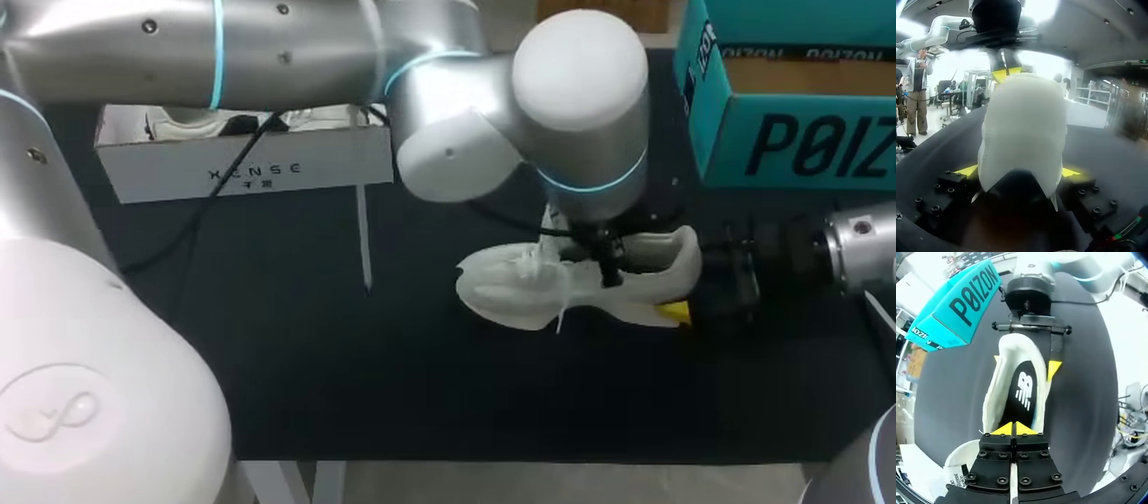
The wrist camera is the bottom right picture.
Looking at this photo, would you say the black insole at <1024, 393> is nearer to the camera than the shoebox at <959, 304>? Yes
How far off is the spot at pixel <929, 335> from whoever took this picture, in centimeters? Approx. 23.3 cm
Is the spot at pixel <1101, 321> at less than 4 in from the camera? No
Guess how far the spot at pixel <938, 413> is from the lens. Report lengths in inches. Approx. 10.4 in
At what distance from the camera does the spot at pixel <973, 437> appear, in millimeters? Approx. 217 mm
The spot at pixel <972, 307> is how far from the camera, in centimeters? Approx. 27.1 cm
